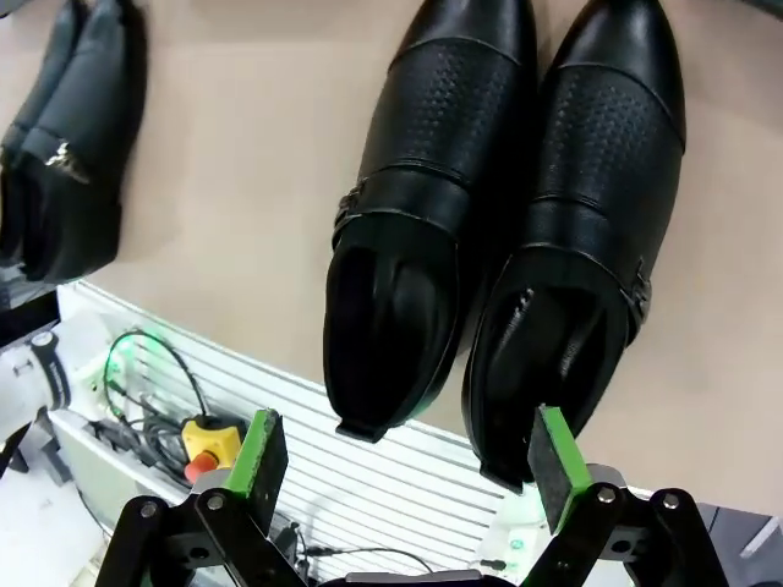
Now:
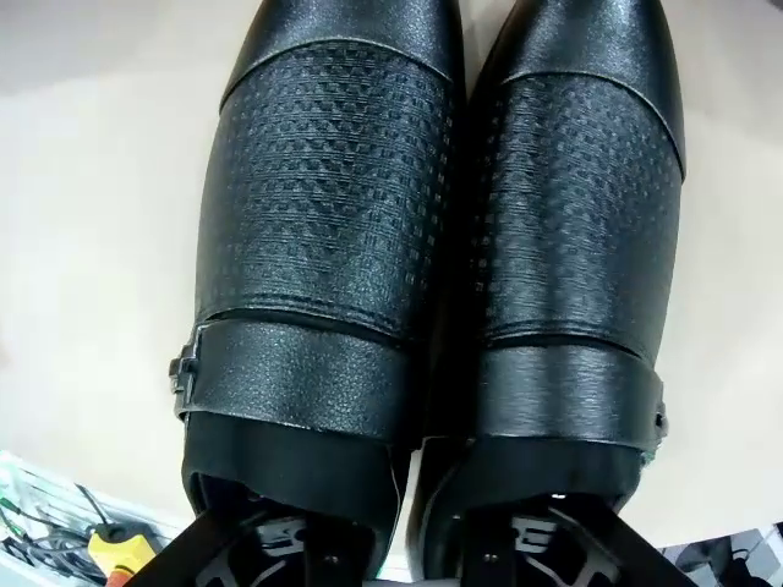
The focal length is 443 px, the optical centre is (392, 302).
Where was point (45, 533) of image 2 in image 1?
[142, 417]
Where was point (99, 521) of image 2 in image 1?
[199, 413]
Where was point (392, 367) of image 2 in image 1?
[464, 199]
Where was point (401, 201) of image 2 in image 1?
[484, 122]
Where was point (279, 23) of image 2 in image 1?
[427, 25]
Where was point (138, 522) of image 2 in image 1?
[235, 417]
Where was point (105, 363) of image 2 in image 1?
[269, 234]
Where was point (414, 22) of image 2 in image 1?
[503, 32]
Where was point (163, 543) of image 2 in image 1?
hidden
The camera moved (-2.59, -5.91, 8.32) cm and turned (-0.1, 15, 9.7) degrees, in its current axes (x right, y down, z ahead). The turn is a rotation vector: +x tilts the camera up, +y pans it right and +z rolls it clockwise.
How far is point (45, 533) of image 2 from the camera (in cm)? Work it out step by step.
Same point in image 1: (142, 417)
Lens distortion: too large to triangulate
Estimated depth ~ 42.3 cm
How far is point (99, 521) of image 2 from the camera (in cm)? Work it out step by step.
Same point in image 1: (199, 413)
Lens distortion: too large to triangulate
Estimated depth ~ 44.4 cm
